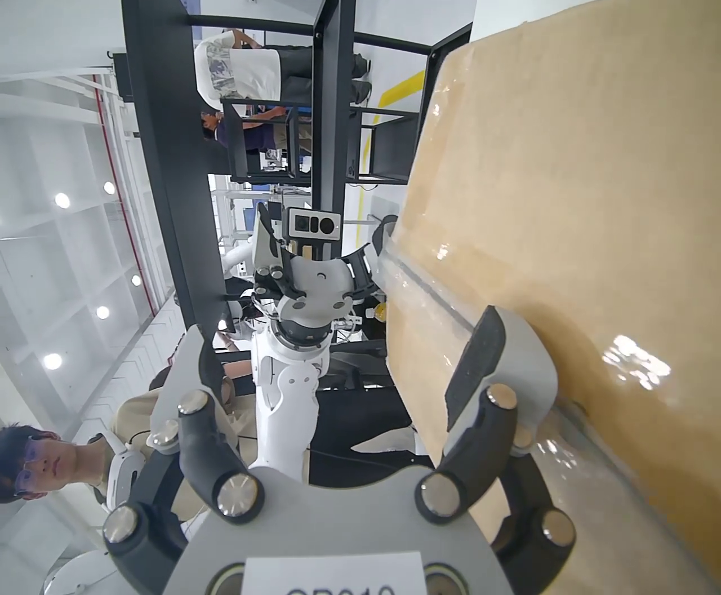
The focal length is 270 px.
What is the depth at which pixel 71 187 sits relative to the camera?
142.06 inches

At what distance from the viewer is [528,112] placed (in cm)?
8.9

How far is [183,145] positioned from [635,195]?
0.72 m

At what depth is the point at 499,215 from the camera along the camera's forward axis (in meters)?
0.10

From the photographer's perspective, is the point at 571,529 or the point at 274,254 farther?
the point at 274,254

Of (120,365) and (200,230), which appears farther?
(120,365)

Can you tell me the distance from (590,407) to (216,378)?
0.12 meters

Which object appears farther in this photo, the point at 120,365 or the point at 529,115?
the point at 120,365

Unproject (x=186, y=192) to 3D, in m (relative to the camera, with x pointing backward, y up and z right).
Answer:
(-0.569, 0.209, -0.352)

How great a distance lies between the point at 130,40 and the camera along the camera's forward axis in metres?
0.38

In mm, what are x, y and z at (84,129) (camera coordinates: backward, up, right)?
(-3732, 2416, -3975)

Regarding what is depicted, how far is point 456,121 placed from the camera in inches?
5.18

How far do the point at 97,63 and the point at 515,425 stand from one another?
427.5 centimetres

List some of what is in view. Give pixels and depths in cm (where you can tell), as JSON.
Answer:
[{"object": "clear tape", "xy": [421, 289]}, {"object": "box", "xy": [564, 198], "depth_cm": 7.8}]

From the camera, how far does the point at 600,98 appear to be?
6.6 centimetres

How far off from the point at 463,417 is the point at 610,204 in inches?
2.71

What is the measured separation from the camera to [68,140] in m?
3.49

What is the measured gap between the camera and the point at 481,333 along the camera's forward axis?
89 mm
